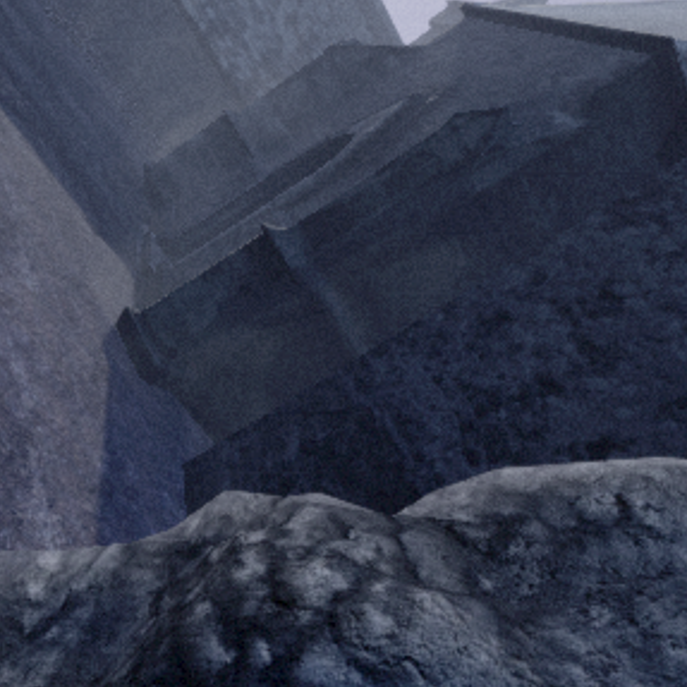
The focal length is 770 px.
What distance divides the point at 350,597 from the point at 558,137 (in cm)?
970

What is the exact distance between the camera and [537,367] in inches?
286

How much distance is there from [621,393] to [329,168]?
281 inches

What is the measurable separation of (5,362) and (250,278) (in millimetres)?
3512

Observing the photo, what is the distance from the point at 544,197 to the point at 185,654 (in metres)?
10.2

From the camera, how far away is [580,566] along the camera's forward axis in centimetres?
150

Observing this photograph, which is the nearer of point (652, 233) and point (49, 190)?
point (652, 233)

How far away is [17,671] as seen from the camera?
1334 mm

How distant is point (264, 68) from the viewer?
2386 cm

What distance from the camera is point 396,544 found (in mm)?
1442

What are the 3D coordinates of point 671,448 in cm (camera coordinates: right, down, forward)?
(232, 76, 583)

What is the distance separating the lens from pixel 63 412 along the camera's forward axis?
6877 mm

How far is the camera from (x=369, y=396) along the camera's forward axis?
8.23 meters

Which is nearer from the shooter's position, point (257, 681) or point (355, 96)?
point (257, 681)

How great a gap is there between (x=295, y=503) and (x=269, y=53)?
964 inches

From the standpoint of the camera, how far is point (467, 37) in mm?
14747

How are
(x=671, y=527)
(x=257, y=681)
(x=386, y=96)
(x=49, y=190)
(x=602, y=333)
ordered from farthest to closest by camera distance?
1. (x=386, y=96)
2. (x=49, y=190)
3. (x=602, y=333)
4. (x=671, y=527)
5. (x=257, y=681)

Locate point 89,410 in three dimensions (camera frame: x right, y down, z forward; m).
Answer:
(-2.58, 0.67, 7.45)

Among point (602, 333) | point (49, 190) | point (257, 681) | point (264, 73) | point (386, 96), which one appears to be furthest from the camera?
point (264, 73)

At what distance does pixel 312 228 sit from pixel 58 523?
16.2 ft

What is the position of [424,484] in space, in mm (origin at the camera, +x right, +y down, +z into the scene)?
(671, 1229, 6794)

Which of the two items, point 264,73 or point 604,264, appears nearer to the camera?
point 604,264

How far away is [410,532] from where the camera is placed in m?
1.51
